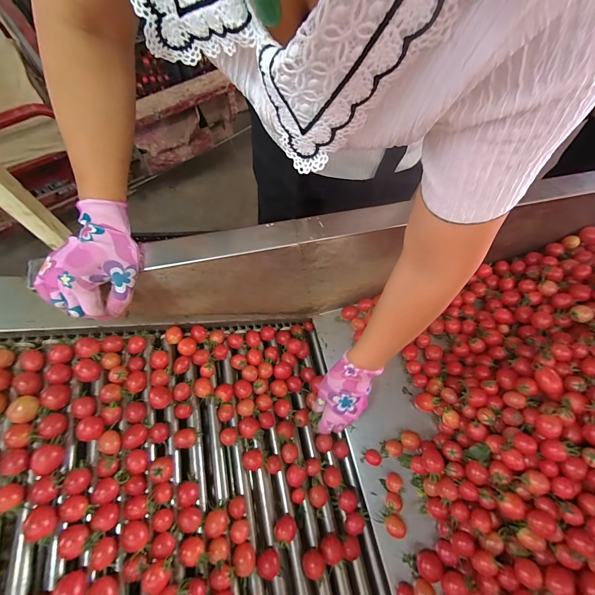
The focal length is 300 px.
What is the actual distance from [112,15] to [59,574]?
0.59 metres

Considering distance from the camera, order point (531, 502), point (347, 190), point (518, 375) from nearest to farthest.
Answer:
point (531, 502)
point (518, 375)
point (347, 190)

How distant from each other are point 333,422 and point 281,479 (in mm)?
133

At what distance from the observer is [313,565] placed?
41.7 centimetres

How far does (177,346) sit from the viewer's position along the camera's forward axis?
0.49 meters

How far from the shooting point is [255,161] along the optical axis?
649 millimetres

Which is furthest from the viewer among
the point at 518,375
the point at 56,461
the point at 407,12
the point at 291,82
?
the point at 518,375

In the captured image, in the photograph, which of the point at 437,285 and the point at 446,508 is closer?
the point at 437,285

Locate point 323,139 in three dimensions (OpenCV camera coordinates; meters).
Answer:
(0.021, -0.123, 0.234)

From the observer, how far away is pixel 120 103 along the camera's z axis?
1.037ft

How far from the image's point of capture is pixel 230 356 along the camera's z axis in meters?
0.54

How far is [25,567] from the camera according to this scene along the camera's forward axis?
1.090 ft

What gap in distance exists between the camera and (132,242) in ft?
1.18

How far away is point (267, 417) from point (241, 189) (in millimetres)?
1217

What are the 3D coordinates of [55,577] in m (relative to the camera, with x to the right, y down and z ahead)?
(-0.272, 0.315, 0.336)

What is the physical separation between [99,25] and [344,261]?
0.37 meters

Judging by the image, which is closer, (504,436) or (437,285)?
(437,285)

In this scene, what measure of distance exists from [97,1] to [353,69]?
264 mm

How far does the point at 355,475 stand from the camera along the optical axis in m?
0.51

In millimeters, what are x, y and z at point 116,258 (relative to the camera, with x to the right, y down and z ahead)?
(-203, -44, 335)

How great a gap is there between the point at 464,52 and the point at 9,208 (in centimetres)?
47.8

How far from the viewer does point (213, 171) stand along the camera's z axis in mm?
1516

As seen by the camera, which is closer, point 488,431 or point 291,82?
point 291,82
